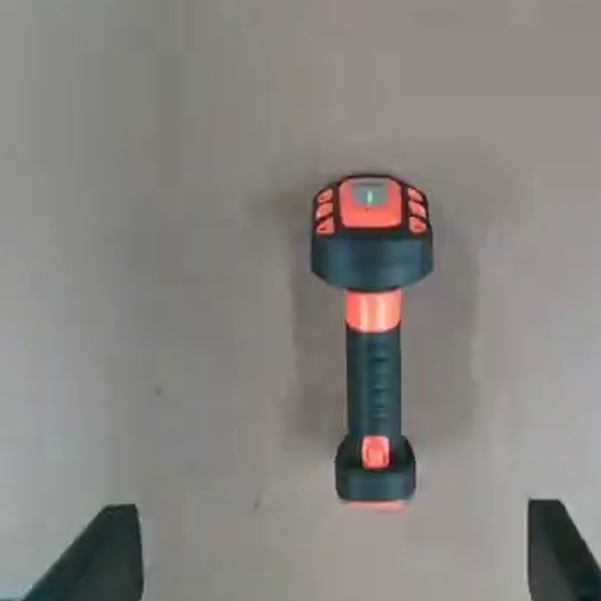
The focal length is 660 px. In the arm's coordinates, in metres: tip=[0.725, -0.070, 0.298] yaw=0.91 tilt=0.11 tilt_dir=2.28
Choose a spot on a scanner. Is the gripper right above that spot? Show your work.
Scanner: at (371, 332)
Spot straight below the gripper: (354, 366)
Offset right in the picture ≈ 0.010 m
Offset up in the picture ≈ 0.019 m
Picture right, in the arm's axes = (cos(yaw), sin(yaw)) = (cos(0.91), sin(0.91)) = (0.614, 0.790)
Picture up, in the arm's axes = (-sin(yaw), cos(yaw)) = (-0.790, 0.614)
Move = offset right × picture right + offset up × picture up = 0.010 × (0.614, 0.790) + 0.019 × (-0.790, 0.614) = (-0.009, 0.020) m
New position = tip + move = (0.725, -0.070) + (-0.009, 0.020) = (0.716, -0.050) m
Length of the move = √((-0.009)² + 0.020²) = 0.022 m
Lined up (within 0.02 m)? 0.022 ≥ 0.02, so no
